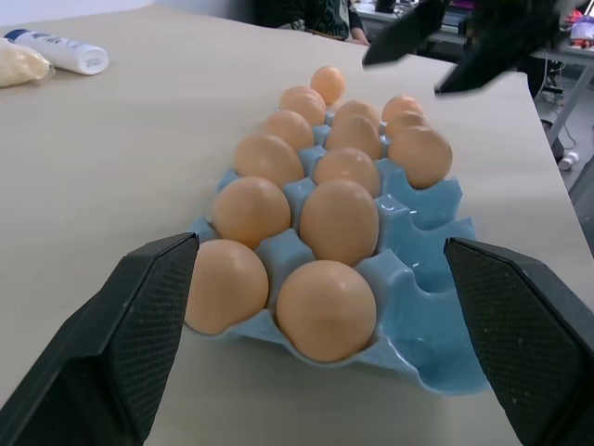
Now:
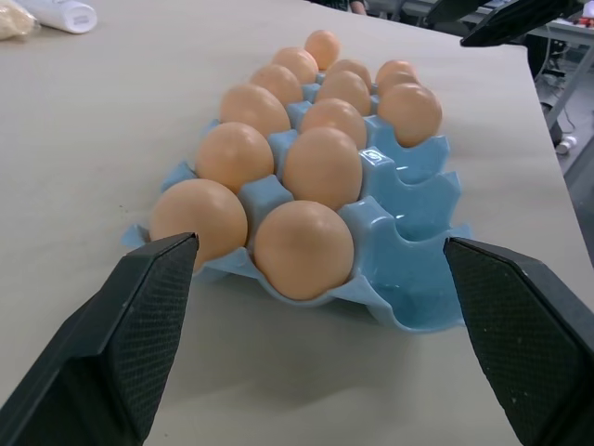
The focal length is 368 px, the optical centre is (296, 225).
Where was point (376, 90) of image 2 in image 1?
[385, 130]
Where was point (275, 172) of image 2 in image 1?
[292, 224]
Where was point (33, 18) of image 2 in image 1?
[48, 62]
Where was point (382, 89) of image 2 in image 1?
[391, 131]
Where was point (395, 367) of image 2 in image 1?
[421, 427]
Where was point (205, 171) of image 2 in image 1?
[223, 227]
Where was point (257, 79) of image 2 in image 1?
[269, 126]
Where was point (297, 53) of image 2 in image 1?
[305, 95]
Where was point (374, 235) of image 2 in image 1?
[394, 291]
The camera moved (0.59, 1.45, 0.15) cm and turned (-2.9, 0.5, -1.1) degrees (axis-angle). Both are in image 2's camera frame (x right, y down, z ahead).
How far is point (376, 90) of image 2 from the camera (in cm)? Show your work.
Same point in image 1: (385, 130)
Lens distortion: small
Corrected for the turn = (385, 130) rotated by (2.9, -0.5, 1.1) degrees = (385, 112)
Shift in y = 112 - 90 = 22 px
Pixels from centre = 112 - 225 = -113 px
Depth = (focal length · move down - pixels from centre · move ahead) / shift = (368 · 1.45 - (-113) · 0.15) / 22 = (533.6 - (-16.95)) / 22 = 550.55 / 22 = 25.0 cm
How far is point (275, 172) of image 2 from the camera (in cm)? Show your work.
Same point in image 1: (292, 224)
Lens distortion: small
Corrected for the turn = (292, 224) rotated by (2.9, -0.5, 1.1) degrees = (289, 205)
Shift in y = 205 - 172 = 33 px
Pixels from centre = 205 - 225 = -20 px
Depth = (focal length · move down - pixels from centre · move ahead) / shift = (368 · 1.45 - (-20) · 0.15) / 33 = (533.6 - (-3)) / 33 = 536.6 / 33 = 16.3 cm
